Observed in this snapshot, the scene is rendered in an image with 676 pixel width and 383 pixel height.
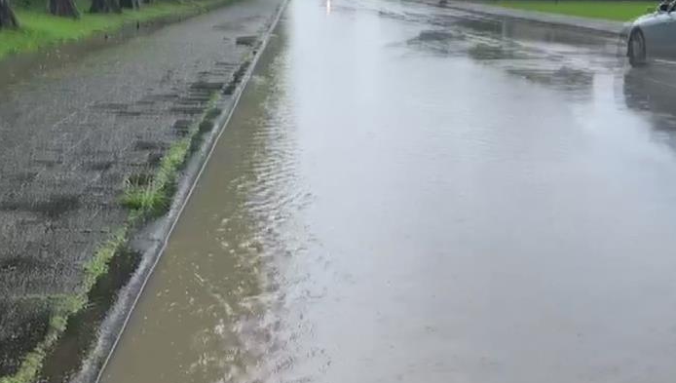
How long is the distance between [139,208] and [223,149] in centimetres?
304

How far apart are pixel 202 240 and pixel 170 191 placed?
100 cm

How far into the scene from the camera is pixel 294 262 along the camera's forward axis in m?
5.84

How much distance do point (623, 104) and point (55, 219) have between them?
28.2 ft

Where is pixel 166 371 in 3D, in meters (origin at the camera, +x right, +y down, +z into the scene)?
(-0.79, 0.83, 4.28)

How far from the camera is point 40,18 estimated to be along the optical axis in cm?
2693

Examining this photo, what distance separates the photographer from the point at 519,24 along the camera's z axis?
37340mm

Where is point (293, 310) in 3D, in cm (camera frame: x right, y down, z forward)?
(-24, 65, 503)

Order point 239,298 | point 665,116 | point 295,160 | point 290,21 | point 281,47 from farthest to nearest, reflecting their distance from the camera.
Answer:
point 290,21
point 281,47
point 665,116
point 295,160
point 239,298

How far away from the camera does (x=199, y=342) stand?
461 cm

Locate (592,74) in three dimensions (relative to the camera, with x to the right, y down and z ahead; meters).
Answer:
(4.61, -2.12, 16.55)

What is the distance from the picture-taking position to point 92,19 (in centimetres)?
2947

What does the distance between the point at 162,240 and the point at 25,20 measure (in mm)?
20549

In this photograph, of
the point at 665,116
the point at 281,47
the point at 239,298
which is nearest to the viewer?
the point at 239,298

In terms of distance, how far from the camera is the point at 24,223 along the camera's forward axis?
246 inches

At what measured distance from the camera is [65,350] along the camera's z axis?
4.25 metres

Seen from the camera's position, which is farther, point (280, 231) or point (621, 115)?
point (621, 115)

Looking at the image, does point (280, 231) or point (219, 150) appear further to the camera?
point (219, 150)

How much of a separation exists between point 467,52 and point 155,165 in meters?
15.0

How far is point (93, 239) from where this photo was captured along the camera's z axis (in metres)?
5.92

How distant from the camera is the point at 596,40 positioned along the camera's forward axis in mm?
27418

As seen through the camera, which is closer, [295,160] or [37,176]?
[37,176]

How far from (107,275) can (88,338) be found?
3.08 feet
